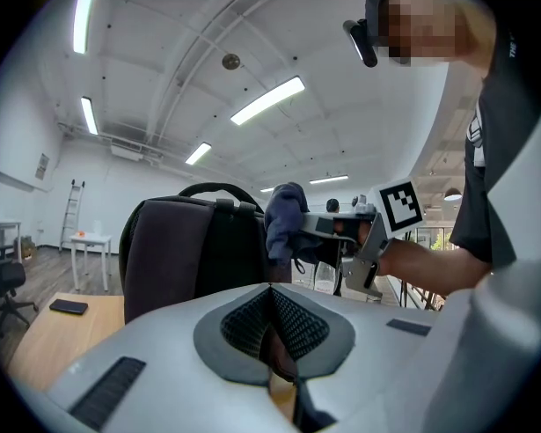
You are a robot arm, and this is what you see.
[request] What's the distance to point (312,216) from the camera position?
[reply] 0.18 metres
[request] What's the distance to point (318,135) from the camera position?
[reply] 3.15 metres
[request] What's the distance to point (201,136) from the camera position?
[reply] 3.28 metres
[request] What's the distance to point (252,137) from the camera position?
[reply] 3.47 metres
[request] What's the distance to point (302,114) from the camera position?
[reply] 2.57 metres
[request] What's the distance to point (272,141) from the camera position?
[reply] 3.59 metres
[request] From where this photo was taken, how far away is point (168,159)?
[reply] 3.35 metres
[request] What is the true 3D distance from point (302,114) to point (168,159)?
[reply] 3.99 metres
